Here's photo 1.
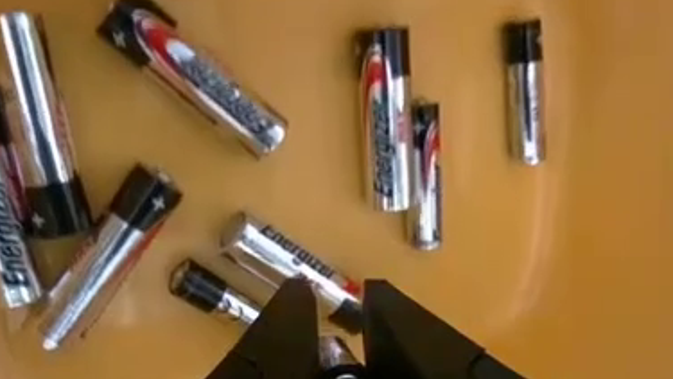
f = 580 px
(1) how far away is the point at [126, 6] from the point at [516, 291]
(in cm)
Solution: Around 15.1cm
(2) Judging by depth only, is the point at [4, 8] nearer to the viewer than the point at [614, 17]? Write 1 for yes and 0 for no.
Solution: 1
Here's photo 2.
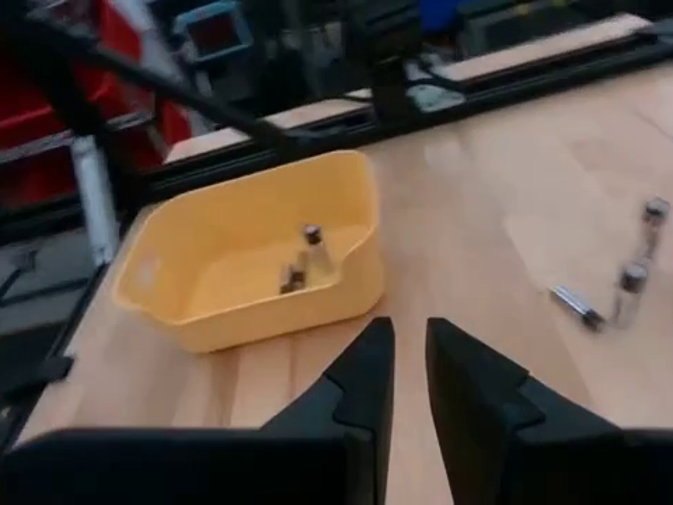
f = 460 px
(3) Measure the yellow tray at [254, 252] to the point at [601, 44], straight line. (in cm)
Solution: Around 50.2cm
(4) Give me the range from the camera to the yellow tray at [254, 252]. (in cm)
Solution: Around 45.8cm
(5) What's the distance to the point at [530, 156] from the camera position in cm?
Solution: Around 45.2cm
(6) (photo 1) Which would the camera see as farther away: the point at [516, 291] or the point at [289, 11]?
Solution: The point at [516, 291]
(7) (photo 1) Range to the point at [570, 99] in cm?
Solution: Around 20.1cm
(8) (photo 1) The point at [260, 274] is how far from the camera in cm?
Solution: Around 16.2cm
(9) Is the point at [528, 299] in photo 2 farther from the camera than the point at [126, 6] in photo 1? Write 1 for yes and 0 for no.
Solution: 1
